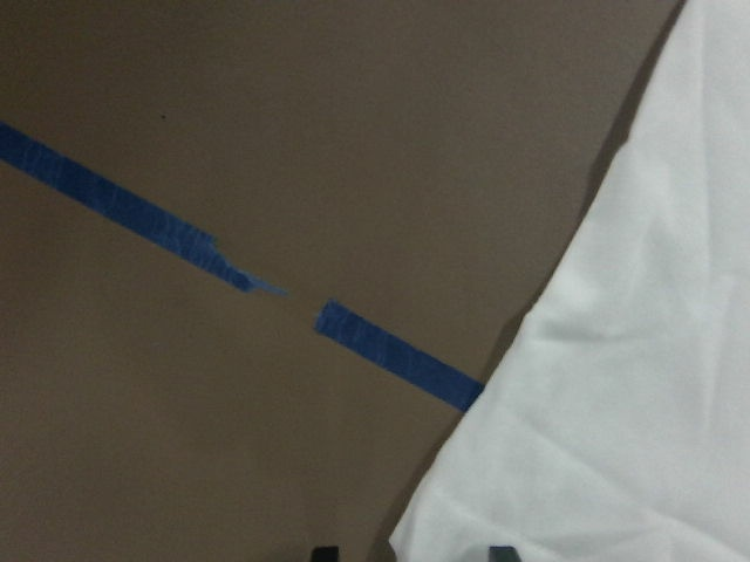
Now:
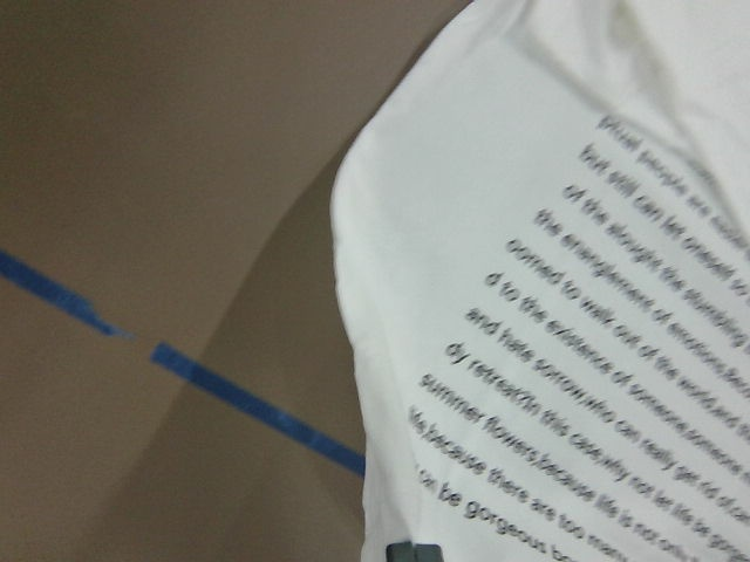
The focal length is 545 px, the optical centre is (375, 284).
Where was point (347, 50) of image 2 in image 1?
out of view
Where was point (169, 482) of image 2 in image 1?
[347, 543]
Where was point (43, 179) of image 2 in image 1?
[134, 45]
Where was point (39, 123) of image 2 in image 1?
out of view
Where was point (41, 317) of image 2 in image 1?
[138, 267]
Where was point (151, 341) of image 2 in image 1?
[308, 301]
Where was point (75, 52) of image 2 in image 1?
out of view
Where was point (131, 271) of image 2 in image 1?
[272, 184]
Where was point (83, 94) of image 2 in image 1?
out of view
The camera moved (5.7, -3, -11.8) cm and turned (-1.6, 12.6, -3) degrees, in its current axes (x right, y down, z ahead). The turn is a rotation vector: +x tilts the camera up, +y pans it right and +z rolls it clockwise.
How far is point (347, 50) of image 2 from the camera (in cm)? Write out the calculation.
Same point in image 1: out of view, so can't triangulate
Depth ≈ 28.2 cm
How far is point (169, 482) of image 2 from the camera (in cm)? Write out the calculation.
Same point in image 1: (347, 543)
Lens distortion: small
Corrected for the turn = (347, 543) rotated by (1.6, -12.6, 3) degrees = (211, 529)
Shift in y = 529 − 482 = 47 px
Pixels from centre = 529 − 284 = 245 px
Depth = (focal length × move down − pixels from centre × move ahead) ÷ shift = (545 × (-3) − 245 × (-11.8)) ÷ 47 = (-1635 − (-2891)) ÷ 47 = 1256 ÷ 47 = 26.7 cm
